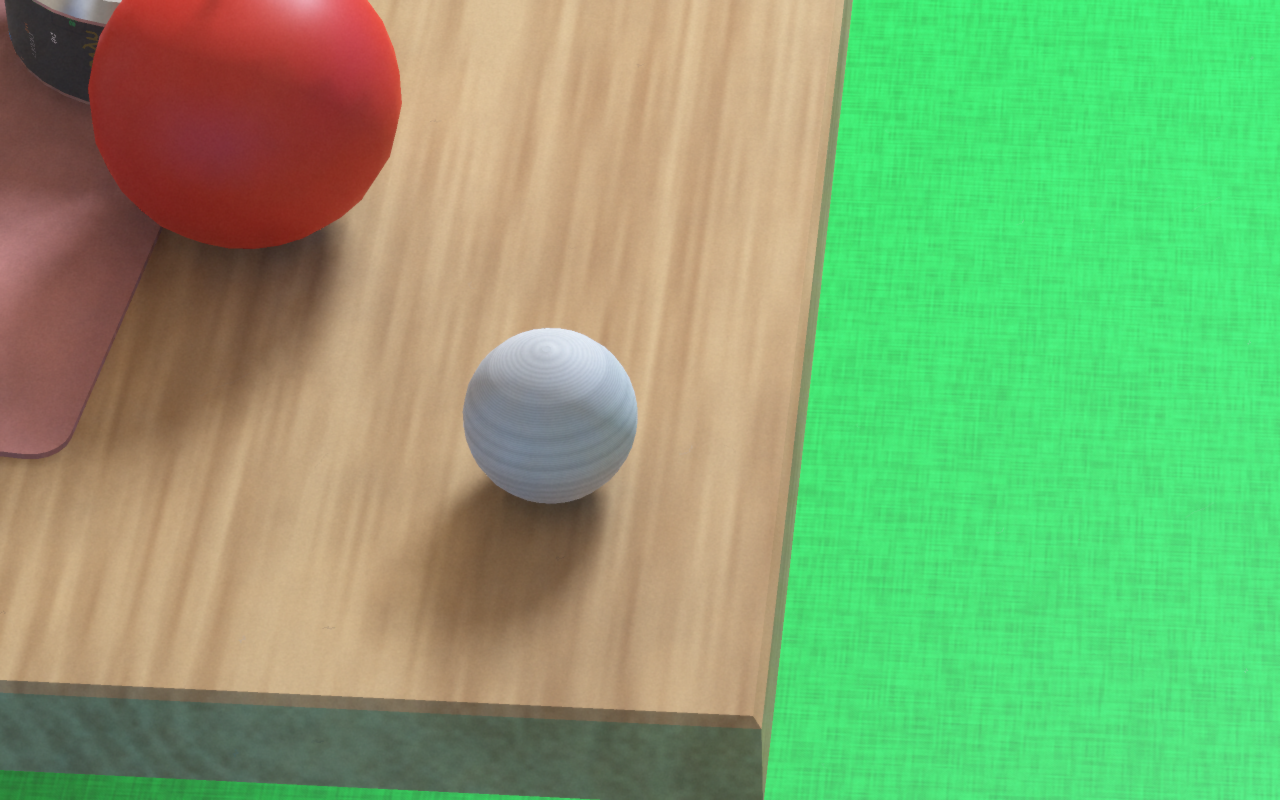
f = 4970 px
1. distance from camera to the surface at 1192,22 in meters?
approximately 2.34 m
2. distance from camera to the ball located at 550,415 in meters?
approximately 1.11 m
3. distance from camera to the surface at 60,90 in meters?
approximately 1.25 m
